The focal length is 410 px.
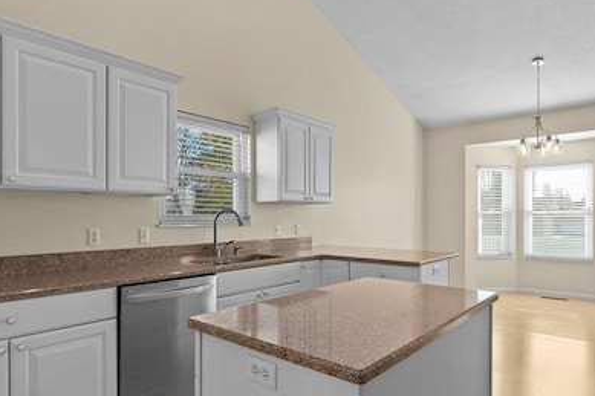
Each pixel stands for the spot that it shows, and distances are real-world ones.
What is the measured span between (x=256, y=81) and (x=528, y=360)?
3442 mm

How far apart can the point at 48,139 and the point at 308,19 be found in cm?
320

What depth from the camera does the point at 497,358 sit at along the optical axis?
344 cm

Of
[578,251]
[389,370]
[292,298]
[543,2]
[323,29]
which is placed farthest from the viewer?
[578,251]

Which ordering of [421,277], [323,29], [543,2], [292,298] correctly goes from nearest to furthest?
[292,298] → [421,277] → [543,2] → [323,29]

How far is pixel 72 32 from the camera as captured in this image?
2737 mm

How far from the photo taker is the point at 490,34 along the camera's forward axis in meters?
4.37

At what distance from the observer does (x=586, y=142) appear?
5.94 metres

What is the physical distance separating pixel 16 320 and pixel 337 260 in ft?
7.56

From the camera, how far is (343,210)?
16.2 feet

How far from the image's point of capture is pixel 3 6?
245 centimetres

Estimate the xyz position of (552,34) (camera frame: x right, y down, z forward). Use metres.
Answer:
(2.62, -1.67, 4.19)

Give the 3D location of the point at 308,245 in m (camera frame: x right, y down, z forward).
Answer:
(0.12, 0.51, 4.38)

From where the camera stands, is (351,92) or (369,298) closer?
(369,298)

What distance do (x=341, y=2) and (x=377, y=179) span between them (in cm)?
222

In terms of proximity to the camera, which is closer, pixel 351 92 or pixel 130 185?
pixel 130 185

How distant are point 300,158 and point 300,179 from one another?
20 cm

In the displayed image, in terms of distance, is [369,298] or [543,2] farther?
[543,2]

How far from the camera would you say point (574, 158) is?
238 inches

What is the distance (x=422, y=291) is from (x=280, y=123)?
93.2 inches

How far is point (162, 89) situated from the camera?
280 centimetres

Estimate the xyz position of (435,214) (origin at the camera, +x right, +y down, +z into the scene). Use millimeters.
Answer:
(2235, 278, 6605)

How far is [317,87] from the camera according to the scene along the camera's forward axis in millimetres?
4675
